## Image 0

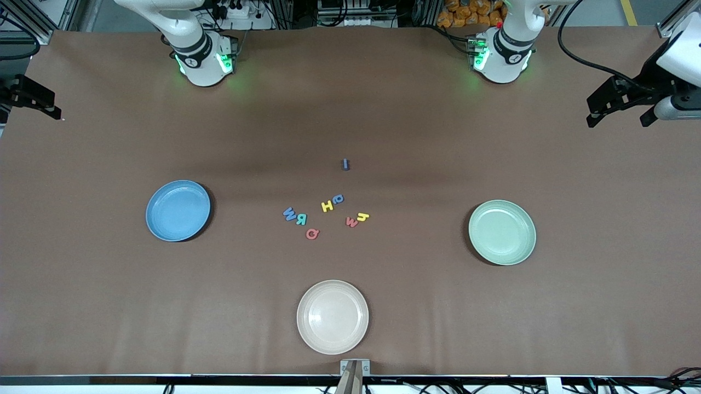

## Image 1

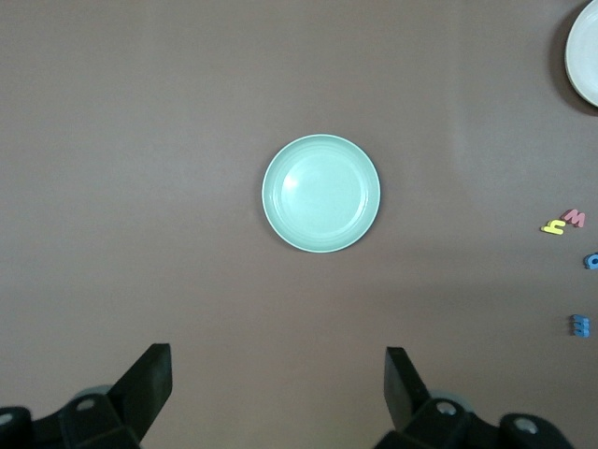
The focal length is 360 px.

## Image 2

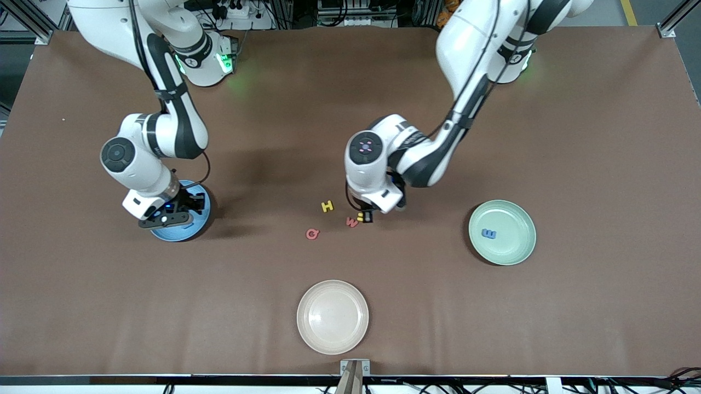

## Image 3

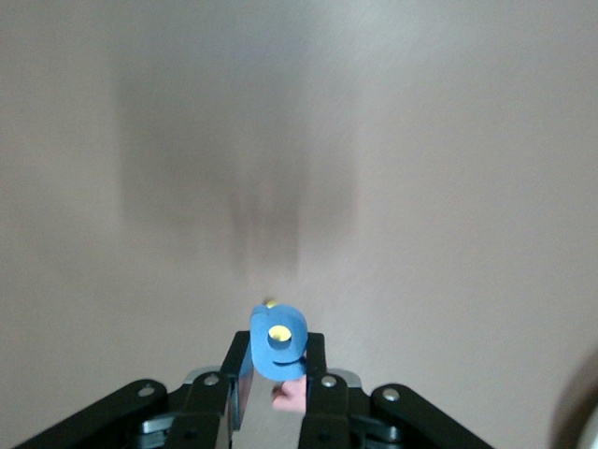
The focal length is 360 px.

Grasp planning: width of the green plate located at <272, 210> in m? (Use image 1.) 0.201 m
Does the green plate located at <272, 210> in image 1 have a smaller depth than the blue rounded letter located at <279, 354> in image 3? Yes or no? no
